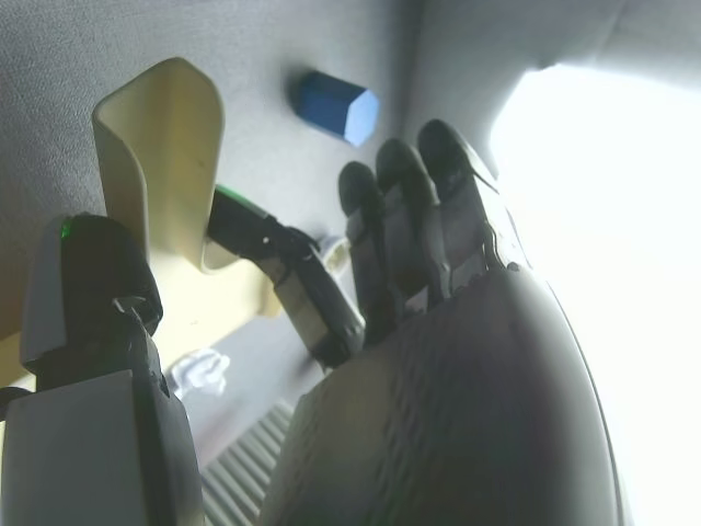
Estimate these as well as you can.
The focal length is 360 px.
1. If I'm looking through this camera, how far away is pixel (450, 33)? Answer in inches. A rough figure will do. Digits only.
10
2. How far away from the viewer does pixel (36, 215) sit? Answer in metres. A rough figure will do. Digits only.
0.12
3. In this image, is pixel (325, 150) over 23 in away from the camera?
No.
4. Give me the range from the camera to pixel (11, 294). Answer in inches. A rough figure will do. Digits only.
5
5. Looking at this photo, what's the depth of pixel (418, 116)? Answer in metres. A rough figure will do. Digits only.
0.31
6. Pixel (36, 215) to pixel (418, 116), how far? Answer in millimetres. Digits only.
271
